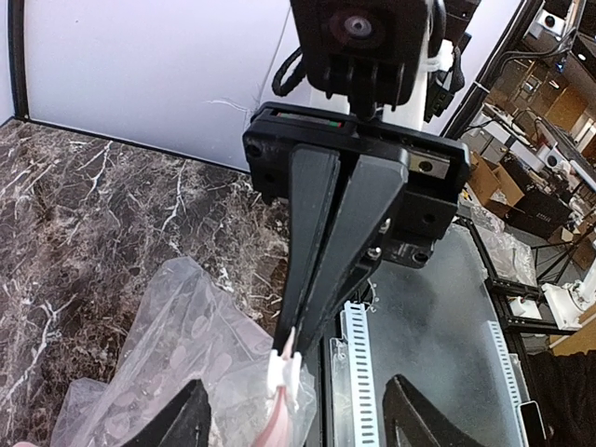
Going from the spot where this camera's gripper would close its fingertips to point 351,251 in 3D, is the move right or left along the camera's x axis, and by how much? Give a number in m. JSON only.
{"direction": "right", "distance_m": 0.018}

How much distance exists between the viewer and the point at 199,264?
47.1 cm

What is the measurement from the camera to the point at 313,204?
0.372ft

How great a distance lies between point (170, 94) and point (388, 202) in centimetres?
62.7

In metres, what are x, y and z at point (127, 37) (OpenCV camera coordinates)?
(-0.327, -0.376, 0.509)

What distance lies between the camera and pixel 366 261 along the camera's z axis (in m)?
0.145

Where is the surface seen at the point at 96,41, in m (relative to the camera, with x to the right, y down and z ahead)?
(-0.404, -0.383, 0.505)

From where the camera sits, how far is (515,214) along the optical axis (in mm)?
2830

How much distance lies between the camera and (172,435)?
0.063m

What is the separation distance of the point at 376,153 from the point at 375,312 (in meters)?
0.451

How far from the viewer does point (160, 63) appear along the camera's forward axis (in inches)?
21.75

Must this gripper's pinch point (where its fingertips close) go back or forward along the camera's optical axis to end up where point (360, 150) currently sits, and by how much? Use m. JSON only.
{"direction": "forward", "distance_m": 0.026}

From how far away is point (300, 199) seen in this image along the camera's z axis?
0.377 feet

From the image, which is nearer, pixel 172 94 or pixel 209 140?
pixel 172 94

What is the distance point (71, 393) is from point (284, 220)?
17.91 inches

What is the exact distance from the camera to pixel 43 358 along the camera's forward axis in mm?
287

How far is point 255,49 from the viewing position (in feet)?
1.781

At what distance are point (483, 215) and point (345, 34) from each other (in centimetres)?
133.9

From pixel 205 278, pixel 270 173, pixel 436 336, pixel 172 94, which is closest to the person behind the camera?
pixel 270 173

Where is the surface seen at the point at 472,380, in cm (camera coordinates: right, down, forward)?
(33.5, 28.5, 47.4)

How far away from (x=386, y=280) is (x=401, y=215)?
464mm

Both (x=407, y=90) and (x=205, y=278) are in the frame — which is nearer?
(x=407, y=90)

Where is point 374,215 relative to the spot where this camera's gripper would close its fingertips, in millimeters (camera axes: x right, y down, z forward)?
(27, -57, 16)

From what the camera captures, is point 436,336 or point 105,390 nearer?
point 105,390

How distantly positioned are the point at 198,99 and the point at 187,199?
0.731ft

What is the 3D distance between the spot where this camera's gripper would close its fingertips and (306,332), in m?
0.021

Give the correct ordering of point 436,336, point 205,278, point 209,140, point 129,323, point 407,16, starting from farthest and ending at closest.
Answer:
point 209,140
point 436,336
point 205,278
point 129,323
point 407,16
